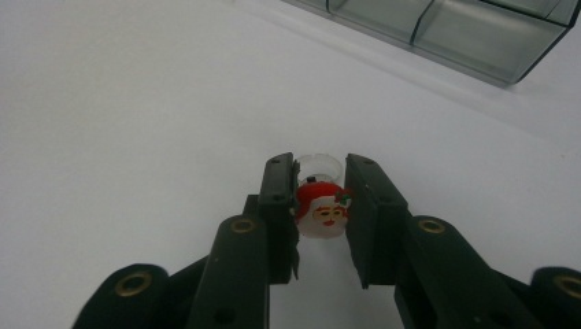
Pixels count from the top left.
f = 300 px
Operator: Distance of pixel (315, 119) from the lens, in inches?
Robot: approx. 6.6 in
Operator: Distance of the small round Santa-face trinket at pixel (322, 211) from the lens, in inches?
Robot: approx. 3.5 in
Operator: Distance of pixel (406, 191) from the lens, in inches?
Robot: approx. 5.7 in
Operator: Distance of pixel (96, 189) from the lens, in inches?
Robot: approx. 6.0 in
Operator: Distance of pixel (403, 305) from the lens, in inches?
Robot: approx. 2.7 in
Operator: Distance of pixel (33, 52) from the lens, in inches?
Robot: approx. 8.0 in
